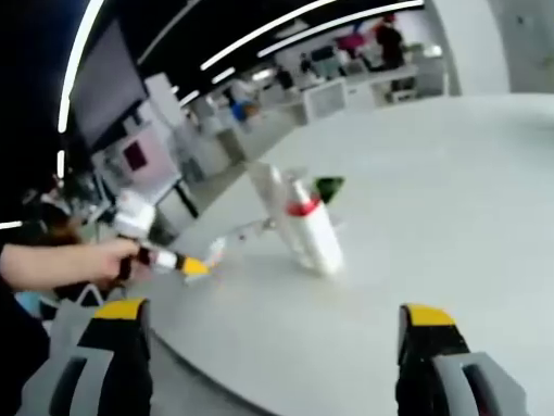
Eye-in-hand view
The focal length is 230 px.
The spot at 227,268 lies at roughly 0.5 m from the camera.
Of the spot at 235,163 and the spot at 271,83, nearest the camera position is the spot at 235,163.
Measured from the camera, the spot at 265,125 is 2.8 m away.
